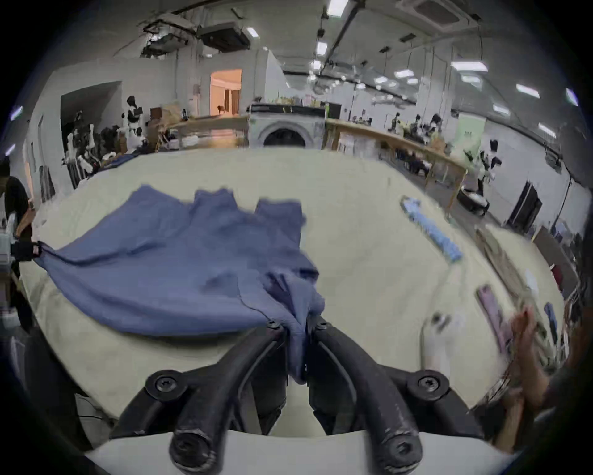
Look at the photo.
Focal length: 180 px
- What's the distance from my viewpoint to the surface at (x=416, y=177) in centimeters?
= 302.2
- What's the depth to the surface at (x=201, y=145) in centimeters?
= 158.0
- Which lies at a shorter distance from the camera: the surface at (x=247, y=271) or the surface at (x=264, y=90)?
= surface at (x=247, y=271)
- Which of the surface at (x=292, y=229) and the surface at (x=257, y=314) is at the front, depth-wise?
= surface at (x=257, y=314)
